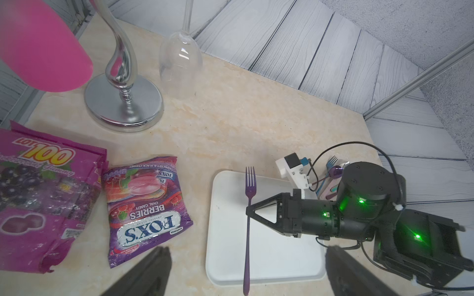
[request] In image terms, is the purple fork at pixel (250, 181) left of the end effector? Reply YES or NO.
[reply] NO
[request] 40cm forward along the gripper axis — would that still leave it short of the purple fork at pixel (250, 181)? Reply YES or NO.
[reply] NO
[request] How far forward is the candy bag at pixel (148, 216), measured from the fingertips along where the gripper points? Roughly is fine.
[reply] 15cm
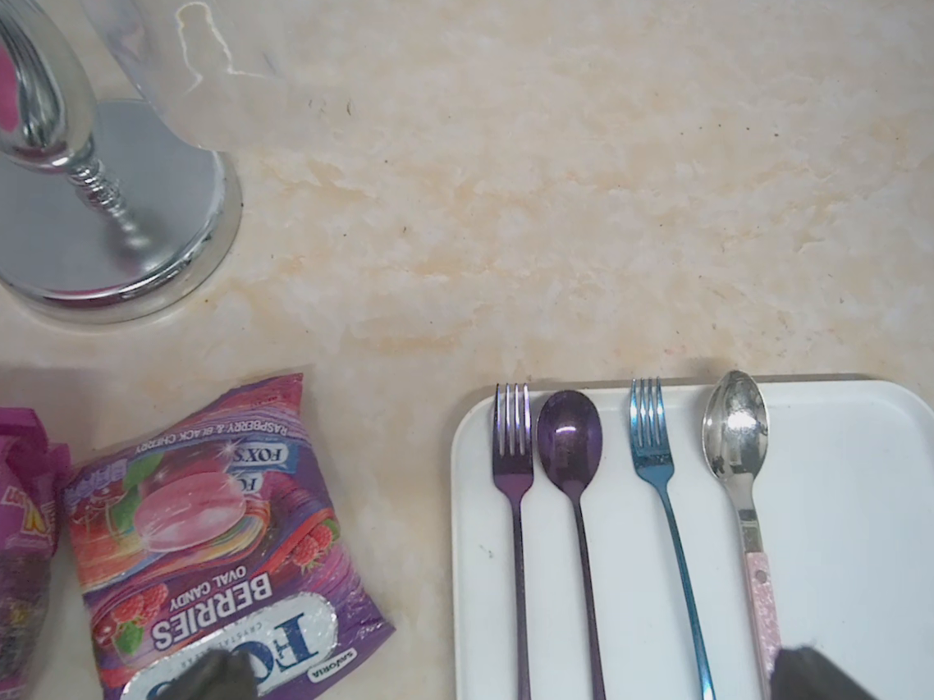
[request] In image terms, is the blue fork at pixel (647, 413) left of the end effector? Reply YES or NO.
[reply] NO
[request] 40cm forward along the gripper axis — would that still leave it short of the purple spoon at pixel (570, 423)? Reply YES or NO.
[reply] NO
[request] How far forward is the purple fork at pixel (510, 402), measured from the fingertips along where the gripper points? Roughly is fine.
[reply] 21cm
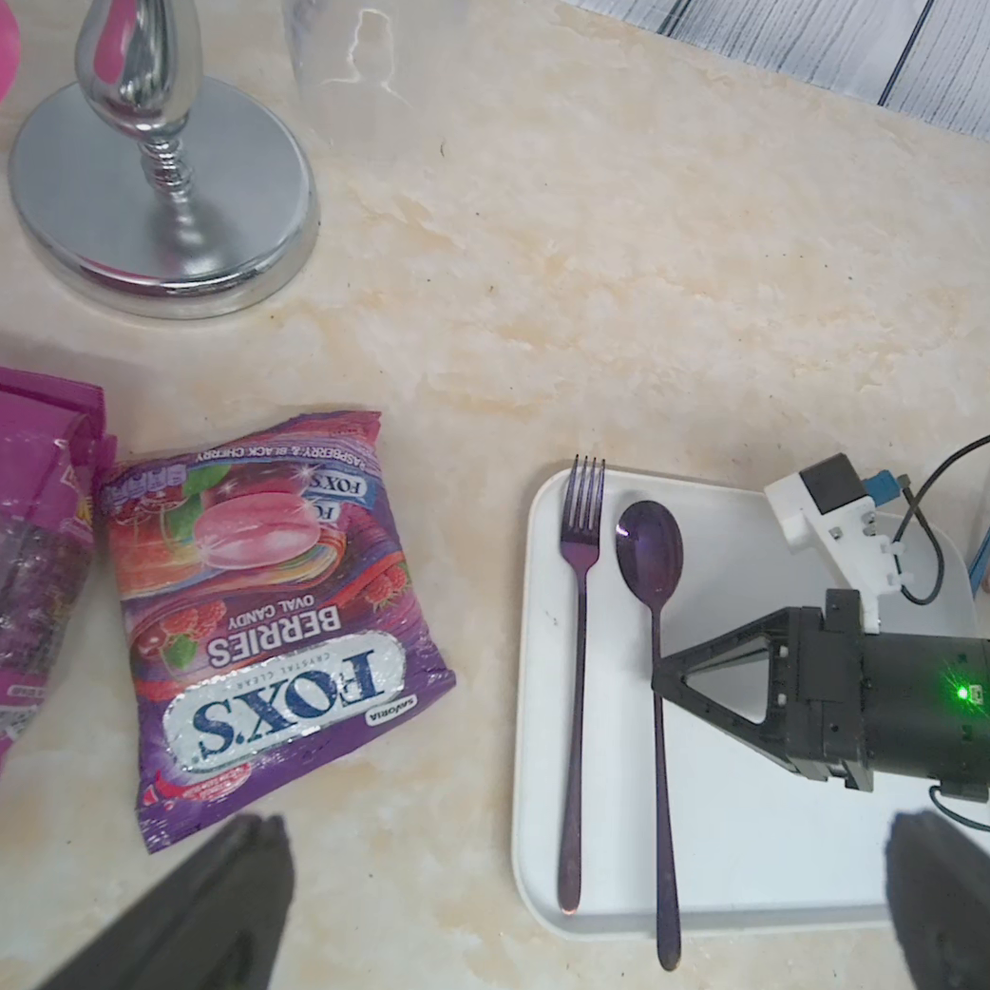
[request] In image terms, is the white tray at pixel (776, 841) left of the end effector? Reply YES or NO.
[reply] NO
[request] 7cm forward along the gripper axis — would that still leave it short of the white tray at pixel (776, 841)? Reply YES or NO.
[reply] YES
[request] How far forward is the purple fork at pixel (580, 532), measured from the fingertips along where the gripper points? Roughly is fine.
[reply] 24cm
